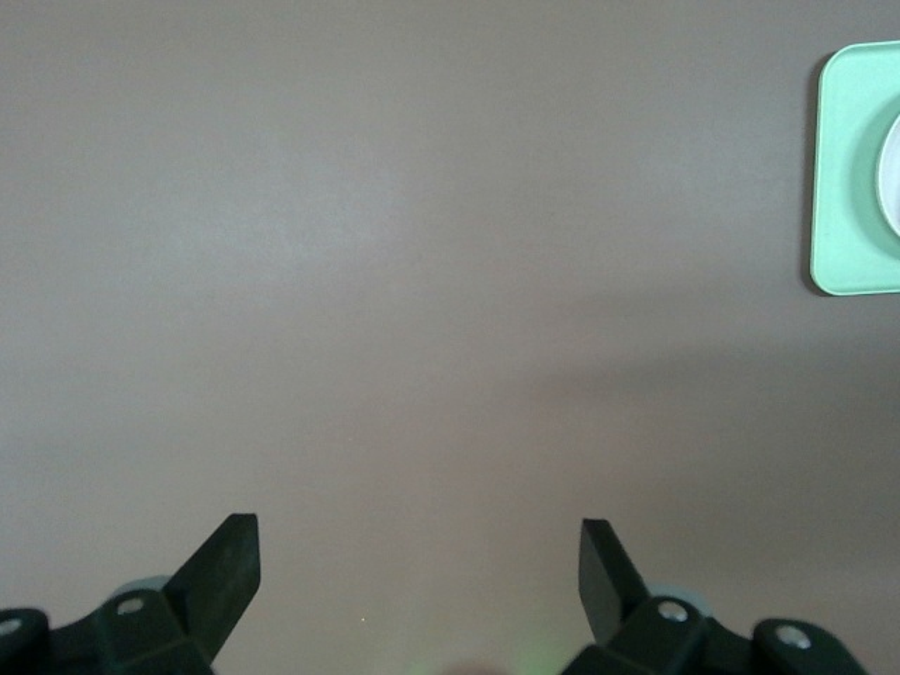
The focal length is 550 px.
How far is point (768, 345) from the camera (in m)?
0.633
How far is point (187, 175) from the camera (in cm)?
62.0
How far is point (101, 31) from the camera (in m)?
0.598
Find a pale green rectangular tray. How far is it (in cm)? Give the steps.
Position in the image: (854, 260)
Opposite edges: (855, 45), (855, 294)
Size in the image = 294 - 45 = 249 px
Real size ≈ 26.6 cm
Distance = focal length × real size / size in the image = 550 × 26.6 / 249 = 58.8 cm
